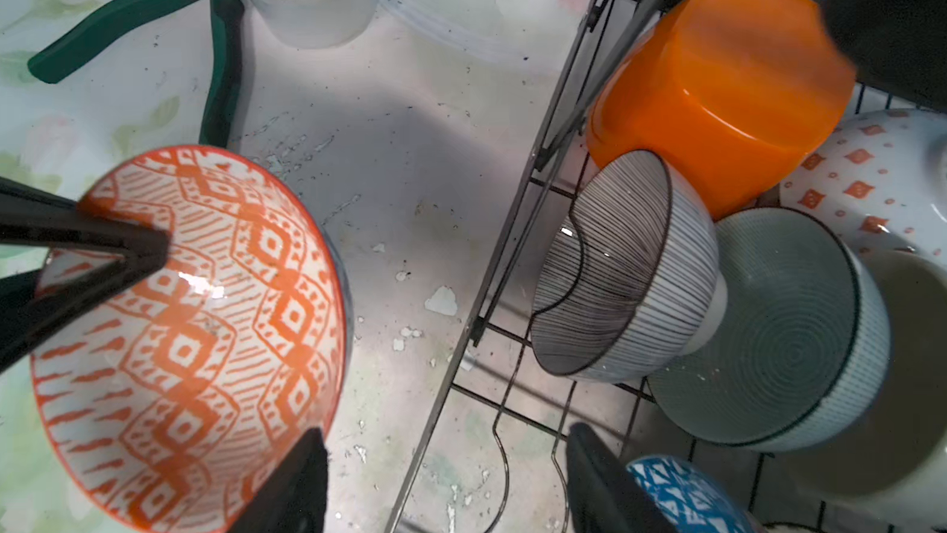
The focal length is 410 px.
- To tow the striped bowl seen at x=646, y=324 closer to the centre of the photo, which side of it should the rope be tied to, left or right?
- left
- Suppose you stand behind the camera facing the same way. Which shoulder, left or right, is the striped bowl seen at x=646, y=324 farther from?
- left
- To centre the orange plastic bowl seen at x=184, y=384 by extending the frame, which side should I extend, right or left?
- left
